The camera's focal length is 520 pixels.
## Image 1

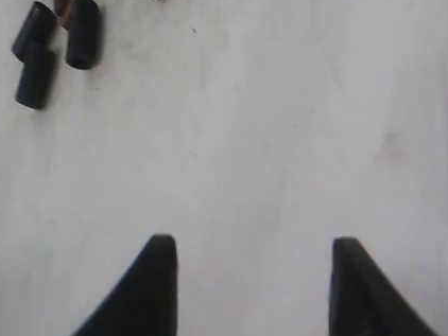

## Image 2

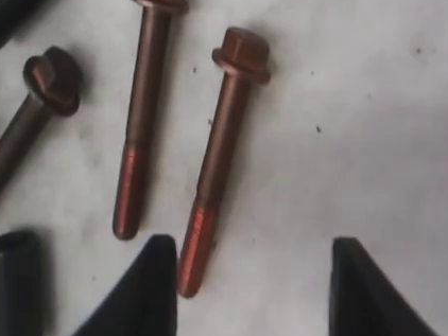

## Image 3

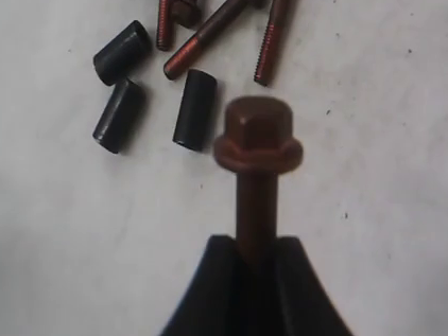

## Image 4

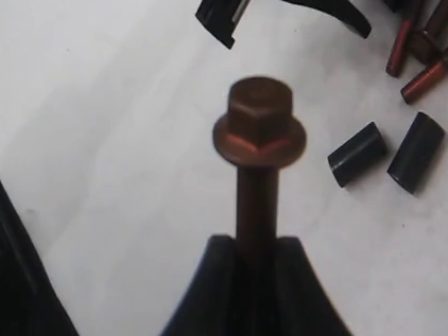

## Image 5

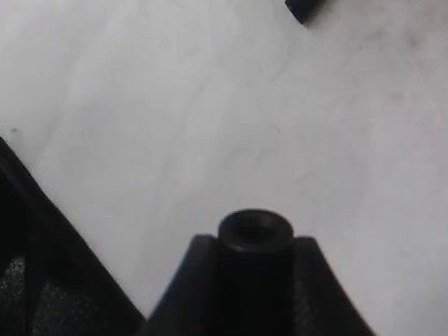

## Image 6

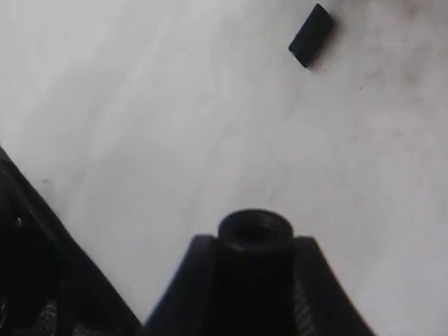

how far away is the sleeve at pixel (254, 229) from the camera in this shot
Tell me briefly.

That's 115 mm.

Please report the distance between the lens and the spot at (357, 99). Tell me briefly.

318 mm from the camera.

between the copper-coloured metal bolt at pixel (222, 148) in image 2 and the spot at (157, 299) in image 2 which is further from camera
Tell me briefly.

The copper-coloured metal bolt at pixel (222, 148) in image 2, I'd say.

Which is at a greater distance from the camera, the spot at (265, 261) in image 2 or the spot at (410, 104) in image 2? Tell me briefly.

I'd go with the spot at (265, 261) in image 2.

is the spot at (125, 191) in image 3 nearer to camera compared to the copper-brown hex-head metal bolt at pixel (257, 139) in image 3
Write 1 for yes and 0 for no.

0

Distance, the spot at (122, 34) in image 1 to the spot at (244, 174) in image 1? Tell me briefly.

Just about 122 mm.

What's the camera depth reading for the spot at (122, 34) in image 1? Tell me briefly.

That's 290 mm.

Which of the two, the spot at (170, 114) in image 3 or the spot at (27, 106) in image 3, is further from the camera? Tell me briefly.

The spot at (27, 106) in image 3 is further.

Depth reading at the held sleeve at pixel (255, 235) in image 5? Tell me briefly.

I'd say 112 mm.

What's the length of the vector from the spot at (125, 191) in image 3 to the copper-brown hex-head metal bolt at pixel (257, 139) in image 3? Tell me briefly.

I get 219 mm.

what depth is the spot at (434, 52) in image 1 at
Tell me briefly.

That's 181 mm.

